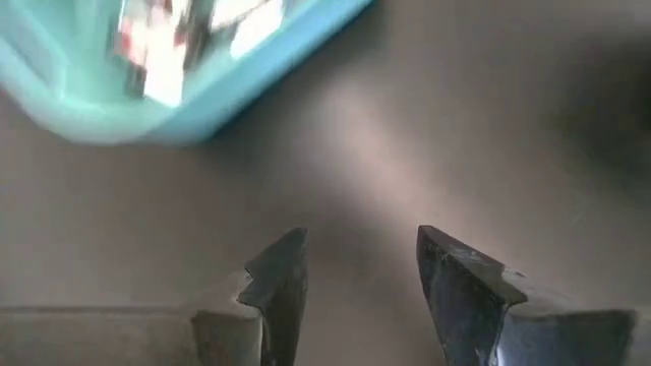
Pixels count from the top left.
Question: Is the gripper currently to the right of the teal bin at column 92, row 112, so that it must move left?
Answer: yes

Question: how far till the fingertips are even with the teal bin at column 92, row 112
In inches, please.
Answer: 2.3

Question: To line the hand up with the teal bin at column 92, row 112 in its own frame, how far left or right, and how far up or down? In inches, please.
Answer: 4.7 to the left / 1.4 up

